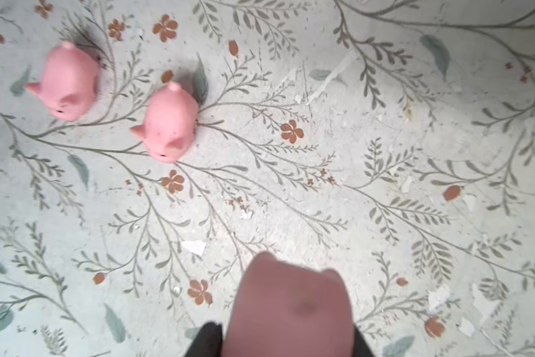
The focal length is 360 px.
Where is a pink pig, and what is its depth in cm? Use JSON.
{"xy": [66, 89], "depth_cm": 23.1}
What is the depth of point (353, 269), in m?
0.232
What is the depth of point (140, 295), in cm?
26.2
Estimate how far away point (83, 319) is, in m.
0.273
